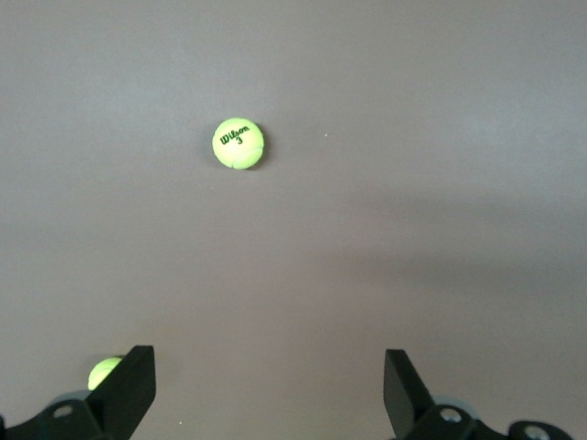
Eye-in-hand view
Question: Camera-to-ball located at (238, 143) range, in centimeters? Round it. Spell it out.
Answer: Fifty-one centimetres

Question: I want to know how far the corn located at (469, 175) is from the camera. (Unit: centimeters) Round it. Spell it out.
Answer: Not found

Question: how far away is pixel (413, 77) from the camera in this shot
(Unit: centimeters) Round it. Spell it out.
Answer: Fifty-five centimetres

Question: How far away from the viewer does pixel (334, 374) sit, in centimeters? Round it. Spell it out.
Answer: Sixty-three centimetres

